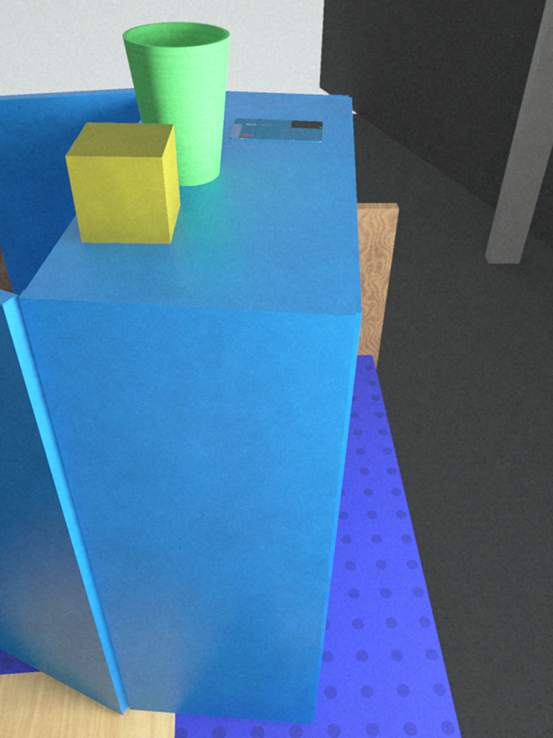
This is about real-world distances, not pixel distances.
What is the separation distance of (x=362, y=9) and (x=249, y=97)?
3.969m

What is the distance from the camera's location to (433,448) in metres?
2.073

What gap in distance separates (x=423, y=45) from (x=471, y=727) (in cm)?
338.1

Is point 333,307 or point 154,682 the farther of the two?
point 154,682

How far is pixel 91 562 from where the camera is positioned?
22.72 inches

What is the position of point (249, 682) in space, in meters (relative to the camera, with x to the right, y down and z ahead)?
(-0.028, 0.327, 0.694)

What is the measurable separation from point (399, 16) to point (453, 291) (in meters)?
1.957

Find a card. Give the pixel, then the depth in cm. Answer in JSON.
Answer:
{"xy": [277, 130], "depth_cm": 63.5}

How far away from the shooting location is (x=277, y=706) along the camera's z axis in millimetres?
724

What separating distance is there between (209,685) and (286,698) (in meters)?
0.083

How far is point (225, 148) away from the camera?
1.963 feet

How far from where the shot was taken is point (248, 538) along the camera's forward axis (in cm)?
53.9

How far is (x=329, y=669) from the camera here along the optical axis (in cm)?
79.6

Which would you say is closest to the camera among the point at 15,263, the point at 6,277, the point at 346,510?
the point at 15,263

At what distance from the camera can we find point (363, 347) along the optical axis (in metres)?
1.260

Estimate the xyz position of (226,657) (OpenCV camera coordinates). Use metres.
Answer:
(-0.050, 0.288, 0.664)

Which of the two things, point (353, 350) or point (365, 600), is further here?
point (365, 600)

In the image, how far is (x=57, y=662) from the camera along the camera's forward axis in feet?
2.423
